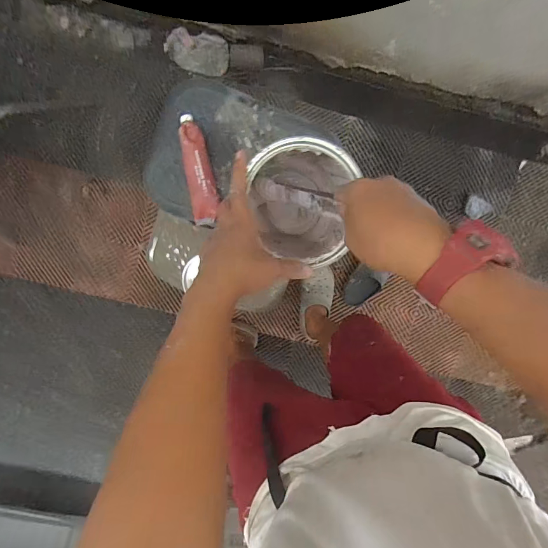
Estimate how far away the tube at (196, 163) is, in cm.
61.1
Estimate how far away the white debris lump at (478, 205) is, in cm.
125.8
